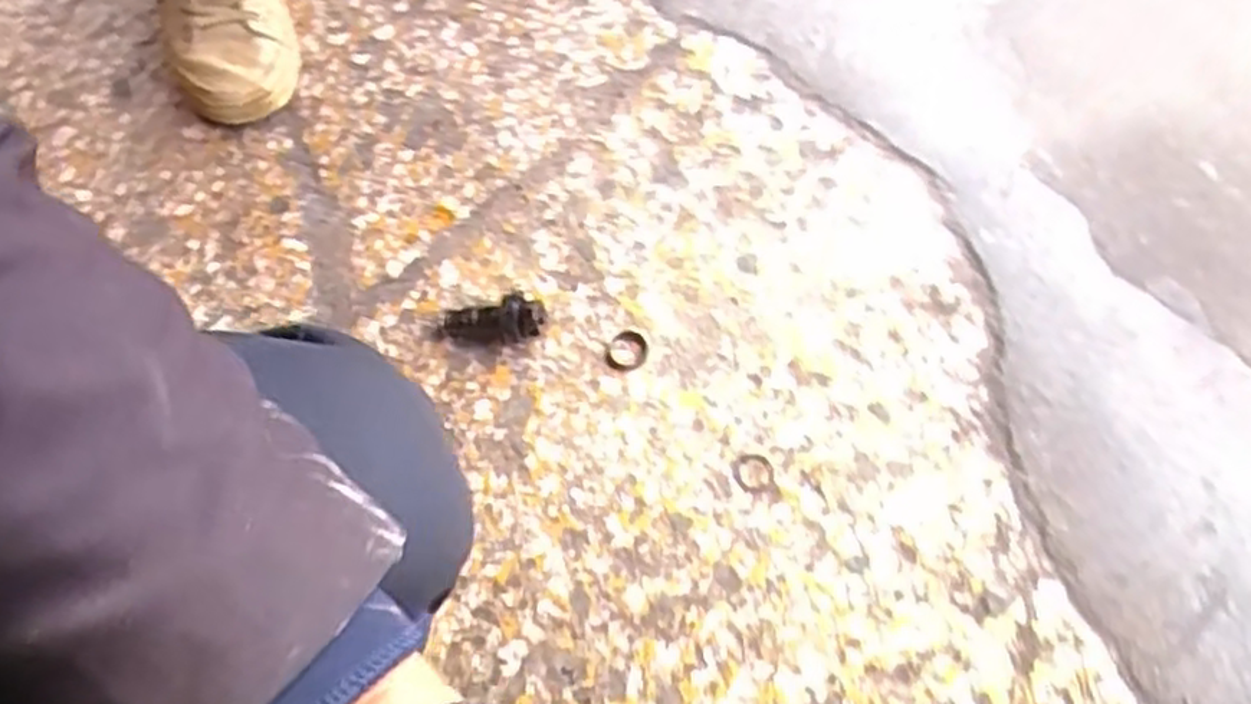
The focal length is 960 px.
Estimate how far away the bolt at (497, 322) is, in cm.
65.4
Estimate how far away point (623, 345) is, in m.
0.656
